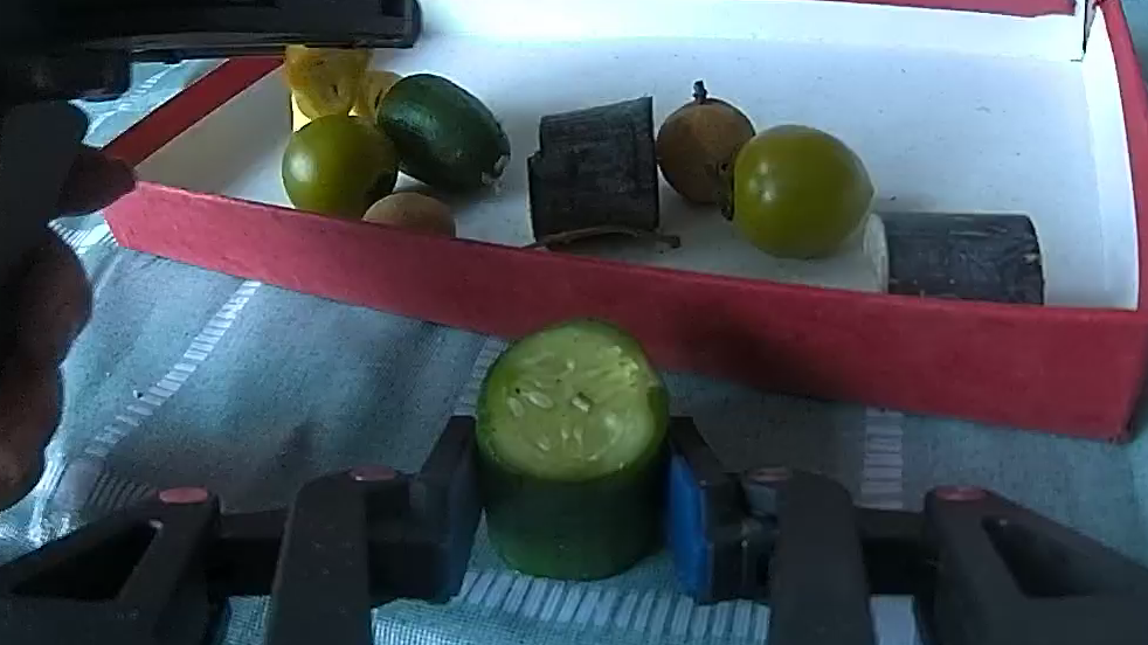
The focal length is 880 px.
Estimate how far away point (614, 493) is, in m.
0.12
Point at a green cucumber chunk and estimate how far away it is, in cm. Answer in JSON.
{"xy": [571, 406], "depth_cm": 12.7}
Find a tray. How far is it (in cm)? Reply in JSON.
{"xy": [986, 89], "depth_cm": 27.0}
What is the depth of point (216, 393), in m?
0.21
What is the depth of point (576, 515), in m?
0.12
